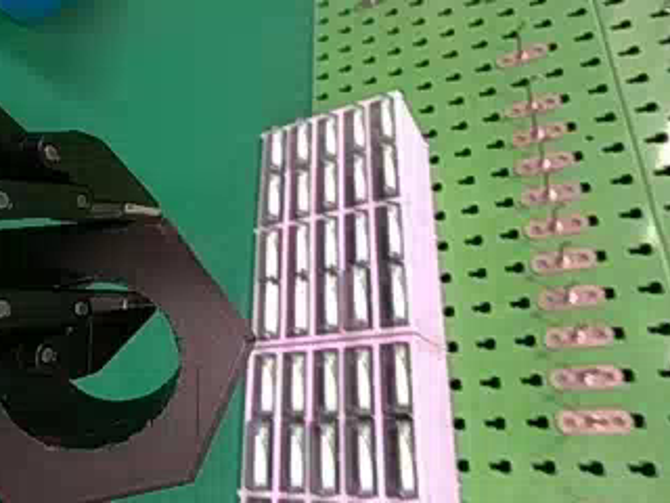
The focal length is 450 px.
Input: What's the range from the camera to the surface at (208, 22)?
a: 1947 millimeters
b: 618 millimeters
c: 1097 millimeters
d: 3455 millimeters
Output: b: 618 millimeters
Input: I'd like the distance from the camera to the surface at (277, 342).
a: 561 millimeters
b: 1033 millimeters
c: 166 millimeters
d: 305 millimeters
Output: a: 561 millimeters
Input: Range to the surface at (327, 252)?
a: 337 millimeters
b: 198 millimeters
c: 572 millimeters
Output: c: 572 millimeters
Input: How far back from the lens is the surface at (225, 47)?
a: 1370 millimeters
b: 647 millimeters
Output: b: 647 millimeters
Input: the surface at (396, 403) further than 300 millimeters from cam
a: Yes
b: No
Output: a: Yes
